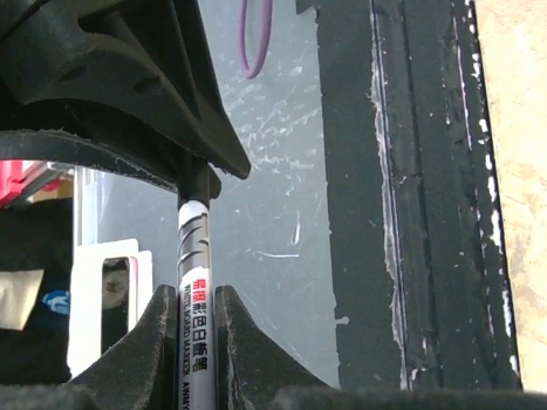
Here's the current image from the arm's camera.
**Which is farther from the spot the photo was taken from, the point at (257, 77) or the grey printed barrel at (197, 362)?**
The point at (257, 77)

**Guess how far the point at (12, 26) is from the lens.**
10.1 cm

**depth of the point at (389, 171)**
33.5 cm

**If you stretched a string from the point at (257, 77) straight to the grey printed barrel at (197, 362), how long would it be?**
35.7 cm

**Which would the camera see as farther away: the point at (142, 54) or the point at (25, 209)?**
The point at (25, 209)

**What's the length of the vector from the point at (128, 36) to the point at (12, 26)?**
3.4 cm

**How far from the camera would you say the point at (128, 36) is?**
13.0 cm

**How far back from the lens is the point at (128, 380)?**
7.5 cm

